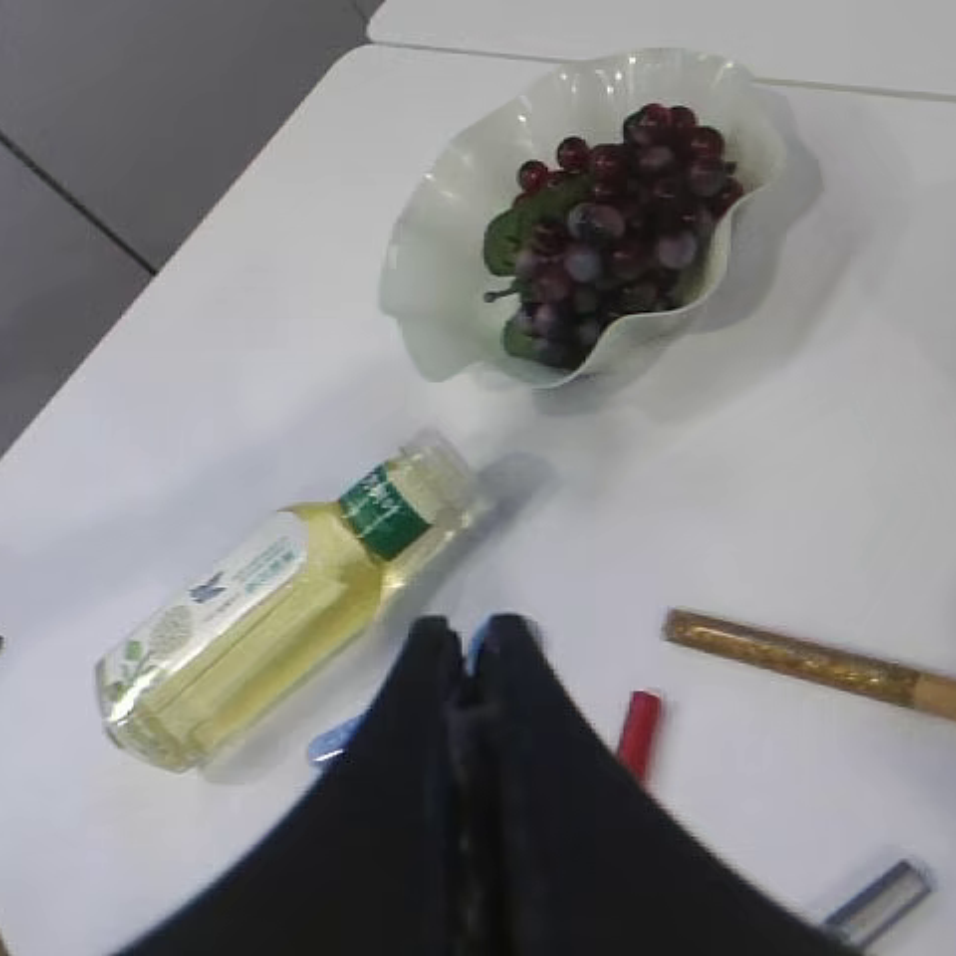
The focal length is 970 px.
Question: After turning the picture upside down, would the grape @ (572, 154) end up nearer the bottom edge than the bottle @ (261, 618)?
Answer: yes

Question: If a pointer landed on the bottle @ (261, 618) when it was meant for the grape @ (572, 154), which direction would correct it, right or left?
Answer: right

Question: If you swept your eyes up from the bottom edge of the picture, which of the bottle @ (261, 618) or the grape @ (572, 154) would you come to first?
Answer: the bottle

